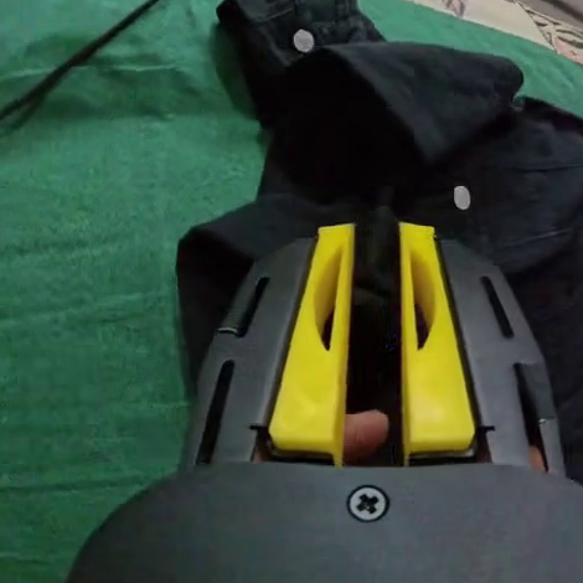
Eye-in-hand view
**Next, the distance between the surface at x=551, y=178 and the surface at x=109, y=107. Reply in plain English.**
Roughly 40.2 cm.

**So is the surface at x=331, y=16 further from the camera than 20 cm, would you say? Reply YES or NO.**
YES

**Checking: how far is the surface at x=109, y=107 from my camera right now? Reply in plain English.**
It's roughly 22.2 cm from the lens.

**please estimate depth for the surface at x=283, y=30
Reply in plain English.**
Its depth is about 21.6 cm.

